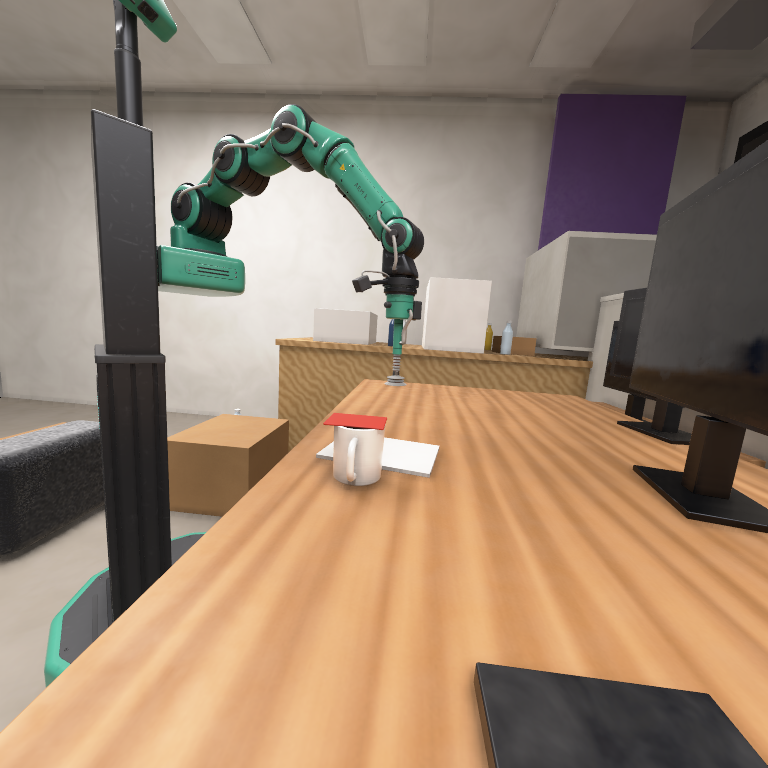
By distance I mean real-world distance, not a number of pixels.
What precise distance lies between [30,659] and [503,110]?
163.90 inches

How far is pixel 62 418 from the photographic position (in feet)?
10.10

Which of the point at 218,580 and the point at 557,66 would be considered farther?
the point at 557,66

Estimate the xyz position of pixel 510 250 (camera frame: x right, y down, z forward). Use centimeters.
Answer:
(113.5, -119.8, 301.2)

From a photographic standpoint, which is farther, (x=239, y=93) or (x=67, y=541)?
(x=239, y=93)

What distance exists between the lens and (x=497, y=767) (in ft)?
0.61

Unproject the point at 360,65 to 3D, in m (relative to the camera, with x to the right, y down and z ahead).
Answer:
(-0.182, -2.462, 2.596)

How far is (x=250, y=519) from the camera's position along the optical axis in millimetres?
431

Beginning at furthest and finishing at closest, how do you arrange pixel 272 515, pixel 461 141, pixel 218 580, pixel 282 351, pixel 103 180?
pixel 461 141, pixel 282 351, pixel 103 180, pixel 272 515, pixel 218 580

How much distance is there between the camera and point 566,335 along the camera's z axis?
2.08 m

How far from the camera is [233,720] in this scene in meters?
0.21

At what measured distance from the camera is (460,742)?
8.25 inches

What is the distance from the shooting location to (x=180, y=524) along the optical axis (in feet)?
5.33

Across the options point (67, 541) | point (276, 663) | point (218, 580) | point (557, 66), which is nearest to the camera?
point (276, 663)

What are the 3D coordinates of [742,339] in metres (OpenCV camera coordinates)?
(0.541, -0.067, 0.506)

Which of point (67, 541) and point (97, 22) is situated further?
point (97, 22)

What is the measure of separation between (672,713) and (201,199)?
3.364ft

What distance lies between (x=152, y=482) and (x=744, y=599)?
952mm

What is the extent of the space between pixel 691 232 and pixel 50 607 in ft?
6.82

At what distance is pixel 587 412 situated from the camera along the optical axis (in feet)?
4.13

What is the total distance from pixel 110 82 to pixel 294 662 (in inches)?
181.89

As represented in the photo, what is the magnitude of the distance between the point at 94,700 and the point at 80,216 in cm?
453.7

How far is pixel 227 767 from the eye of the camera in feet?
0.62
